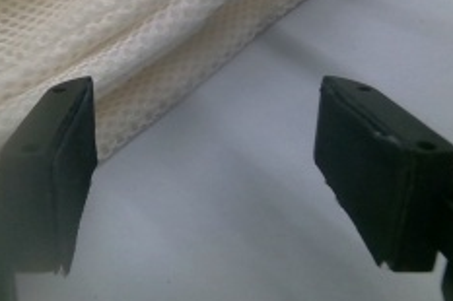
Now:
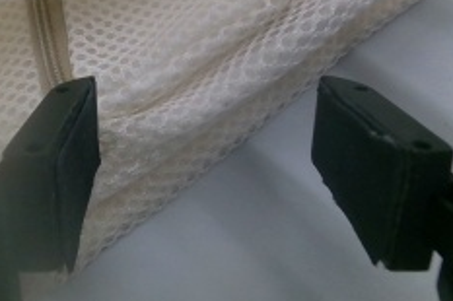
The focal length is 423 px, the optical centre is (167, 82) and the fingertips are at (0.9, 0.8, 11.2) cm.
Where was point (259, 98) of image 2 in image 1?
[176, 68]
